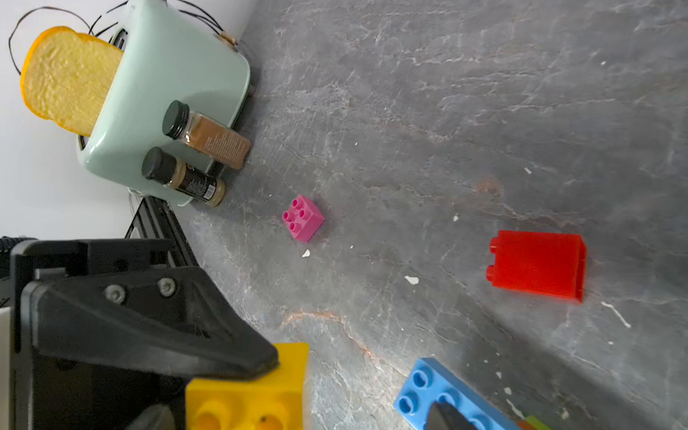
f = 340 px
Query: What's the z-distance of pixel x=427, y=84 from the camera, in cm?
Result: 31.3
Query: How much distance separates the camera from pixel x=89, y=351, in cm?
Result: 9.5
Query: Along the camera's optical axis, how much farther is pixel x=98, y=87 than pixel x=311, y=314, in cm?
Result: 5.1
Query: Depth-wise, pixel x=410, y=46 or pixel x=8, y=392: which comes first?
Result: pixel x=8, y=392
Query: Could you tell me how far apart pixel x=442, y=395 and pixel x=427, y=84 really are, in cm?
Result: 23.3
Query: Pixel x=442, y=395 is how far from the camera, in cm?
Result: 18.3
